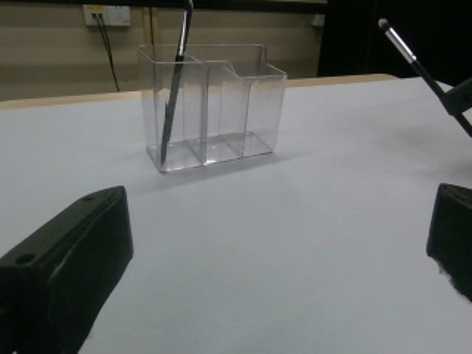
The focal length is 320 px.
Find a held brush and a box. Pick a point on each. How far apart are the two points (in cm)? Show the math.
Held brush: pixel (425, 74), depth: about 32.1 cm
Box: pixel (211, 103), depth: about 27.8 cm
Difference across the image: about 21.4 cm
Depth difference = 32.1 - 27.8 = 4.3 cm
Distance = sqrt(difference across the image^2 + depth difference^2) = sqrt(21.4^2 + 4.3^2) = 21.8 cm
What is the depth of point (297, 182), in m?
0.307
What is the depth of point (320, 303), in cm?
19.6
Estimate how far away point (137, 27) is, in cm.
135.8
